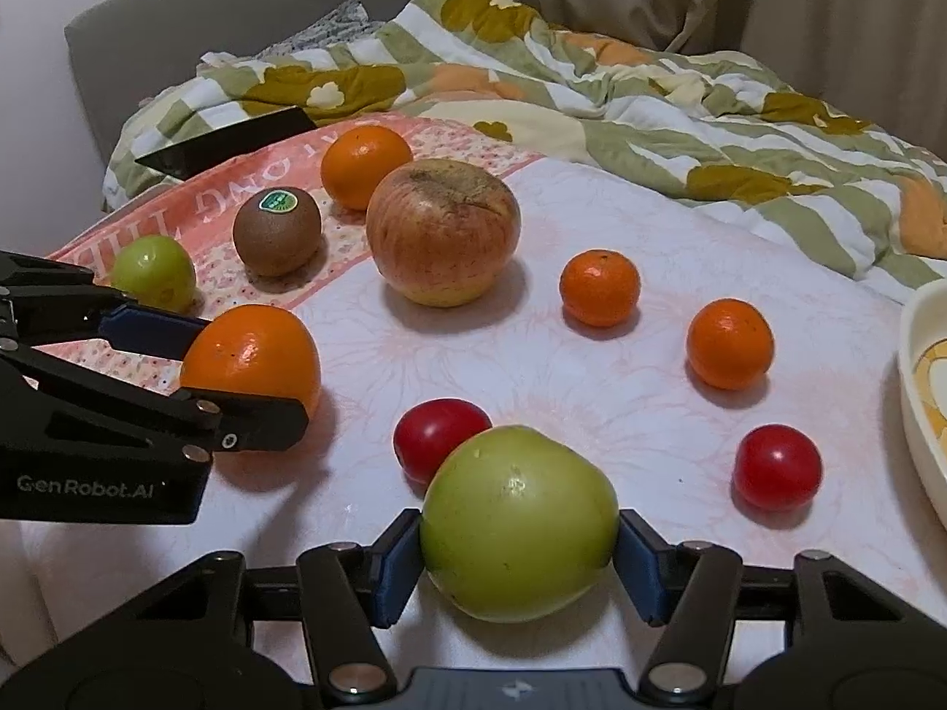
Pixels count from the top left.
The green apple @ (517, 533) — how wide is it in reality? I need it in inches.
1.8 inches
What's the camera depth reading for the kiwi @ (279, 223)? I need it in inches.
10.2 inches
